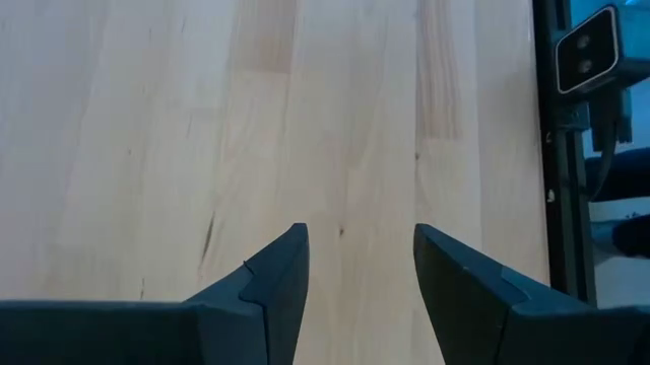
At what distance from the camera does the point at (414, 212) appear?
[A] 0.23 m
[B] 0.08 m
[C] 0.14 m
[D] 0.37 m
A
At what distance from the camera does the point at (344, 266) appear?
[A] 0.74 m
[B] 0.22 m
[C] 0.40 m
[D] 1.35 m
B
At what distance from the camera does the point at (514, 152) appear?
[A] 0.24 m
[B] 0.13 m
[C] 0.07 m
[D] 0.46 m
A
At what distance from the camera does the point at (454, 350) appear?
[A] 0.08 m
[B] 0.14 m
A
